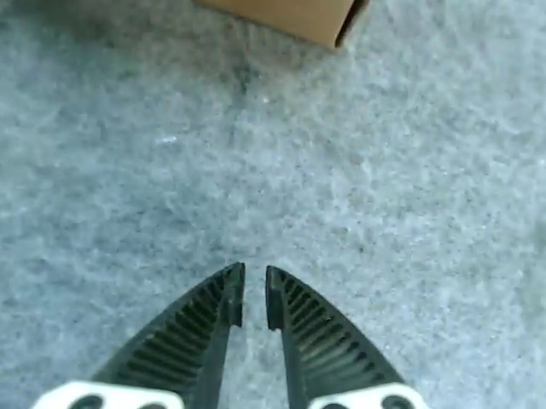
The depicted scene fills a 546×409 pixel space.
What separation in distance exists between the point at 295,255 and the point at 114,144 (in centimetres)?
7.4

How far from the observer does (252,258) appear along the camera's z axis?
0.13 meters

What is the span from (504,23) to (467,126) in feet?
0.15

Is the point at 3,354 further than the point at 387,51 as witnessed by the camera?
No

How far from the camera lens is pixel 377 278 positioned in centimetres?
13.8

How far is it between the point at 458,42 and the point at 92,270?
15.8 centimetres

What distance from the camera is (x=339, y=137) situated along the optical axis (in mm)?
141

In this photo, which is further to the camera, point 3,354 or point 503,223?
point 503,223

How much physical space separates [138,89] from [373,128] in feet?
0.28

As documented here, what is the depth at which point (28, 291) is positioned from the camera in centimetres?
12.6

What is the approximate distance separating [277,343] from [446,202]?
0.08 m

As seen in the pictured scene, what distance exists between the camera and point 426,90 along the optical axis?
147 mm

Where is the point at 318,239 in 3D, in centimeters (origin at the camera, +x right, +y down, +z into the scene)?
(1.3, 1.2, 13.7)

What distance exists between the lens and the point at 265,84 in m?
0.14

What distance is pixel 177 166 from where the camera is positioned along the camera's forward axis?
13.5 centimetres

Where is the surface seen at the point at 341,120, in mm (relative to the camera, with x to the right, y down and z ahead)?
(22, -31, 142)

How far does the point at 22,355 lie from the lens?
0.12m

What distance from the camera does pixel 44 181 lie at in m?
0.13

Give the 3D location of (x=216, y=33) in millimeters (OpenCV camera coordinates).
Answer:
(-24, -63, 141)

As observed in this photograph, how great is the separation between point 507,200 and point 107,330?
150 mm
